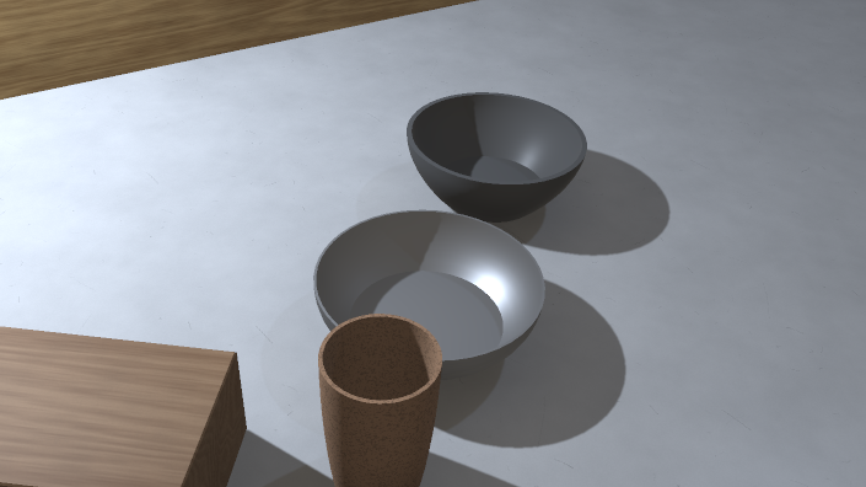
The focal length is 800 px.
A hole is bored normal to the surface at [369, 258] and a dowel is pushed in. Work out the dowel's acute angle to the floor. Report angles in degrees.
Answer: 38
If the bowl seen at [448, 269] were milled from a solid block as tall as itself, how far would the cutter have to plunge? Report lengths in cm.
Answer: 3
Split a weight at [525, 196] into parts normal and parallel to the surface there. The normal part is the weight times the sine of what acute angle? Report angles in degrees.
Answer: 17
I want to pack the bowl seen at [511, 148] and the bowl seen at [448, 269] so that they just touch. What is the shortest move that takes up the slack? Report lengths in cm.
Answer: 3
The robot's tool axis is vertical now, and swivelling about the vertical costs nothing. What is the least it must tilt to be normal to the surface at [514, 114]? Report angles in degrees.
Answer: 71
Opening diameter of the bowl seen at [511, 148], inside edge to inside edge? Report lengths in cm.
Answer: 12
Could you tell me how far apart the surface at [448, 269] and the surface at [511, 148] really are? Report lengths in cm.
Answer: 15
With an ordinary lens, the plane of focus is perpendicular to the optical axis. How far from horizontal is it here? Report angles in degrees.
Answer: 52
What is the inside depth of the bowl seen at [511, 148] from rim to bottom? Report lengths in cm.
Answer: 4
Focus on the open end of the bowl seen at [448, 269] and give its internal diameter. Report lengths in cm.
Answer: 13
